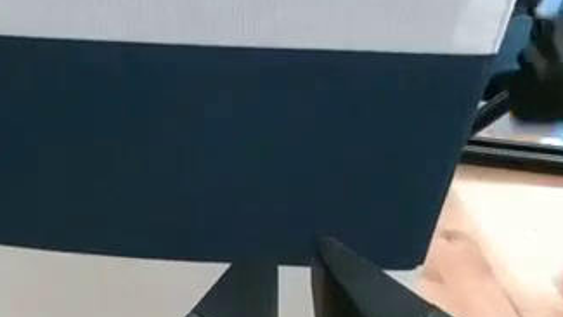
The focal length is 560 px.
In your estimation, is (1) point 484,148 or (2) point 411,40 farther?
(1) point 484,148

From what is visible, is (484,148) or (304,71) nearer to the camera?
(304,71)

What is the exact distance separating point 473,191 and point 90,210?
585mm

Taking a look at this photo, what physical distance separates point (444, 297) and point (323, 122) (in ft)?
1.14

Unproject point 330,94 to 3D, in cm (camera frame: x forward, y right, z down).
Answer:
(14.4, 1.2, -1.6)

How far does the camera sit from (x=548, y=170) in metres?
0.76

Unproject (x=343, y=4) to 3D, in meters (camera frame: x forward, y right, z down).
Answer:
(0.134, 0.014, -0.037)

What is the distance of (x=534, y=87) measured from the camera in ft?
1.37

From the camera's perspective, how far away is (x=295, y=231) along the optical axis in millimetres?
163

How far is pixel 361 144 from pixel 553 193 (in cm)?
62.4

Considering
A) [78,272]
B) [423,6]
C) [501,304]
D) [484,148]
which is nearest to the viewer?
[423,6]

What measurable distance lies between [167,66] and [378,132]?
57mm

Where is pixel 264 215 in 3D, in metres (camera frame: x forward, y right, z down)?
(0.161, -0.005, 0.016)

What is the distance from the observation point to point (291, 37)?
137 mm

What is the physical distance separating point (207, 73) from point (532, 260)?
1.538 feet

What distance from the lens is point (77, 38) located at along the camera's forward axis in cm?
13.6

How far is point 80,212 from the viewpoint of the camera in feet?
0.53

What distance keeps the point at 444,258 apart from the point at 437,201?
0.37 metres

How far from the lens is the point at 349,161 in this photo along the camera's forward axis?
15.2 cm

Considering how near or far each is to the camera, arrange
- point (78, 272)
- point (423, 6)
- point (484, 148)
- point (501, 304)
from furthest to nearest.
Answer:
point (484, 148), point (501, 304), point (78, 272), point (423, 6)

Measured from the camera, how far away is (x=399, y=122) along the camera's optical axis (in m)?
0.15

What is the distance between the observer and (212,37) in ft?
0.45
